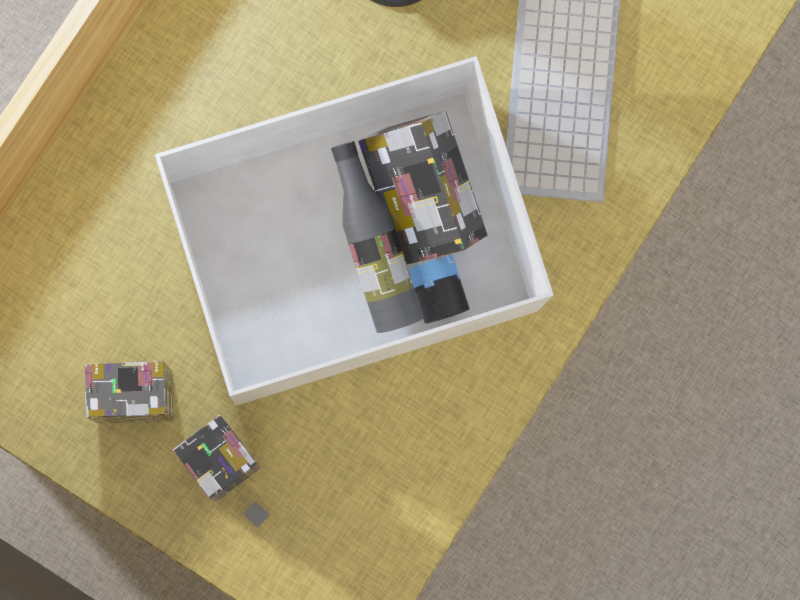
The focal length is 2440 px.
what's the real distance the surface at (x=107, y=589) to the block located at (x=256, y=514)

0.97 meters

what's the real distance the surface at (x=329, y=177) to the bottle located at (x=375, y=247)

0.21 meters

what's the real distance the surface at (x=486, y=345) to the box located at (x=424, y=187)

0.26 meters

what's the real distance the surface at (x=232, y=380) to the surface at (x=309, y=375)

0.17 meters

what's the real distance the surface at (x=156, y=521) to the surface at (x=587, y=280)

0.63 meters

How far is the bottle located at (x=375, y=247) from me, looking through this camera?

2.94 meters

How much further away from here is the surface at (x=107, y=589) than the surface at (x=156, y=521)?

0.90 meters

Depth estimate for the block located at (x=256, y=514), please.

3.06 meters

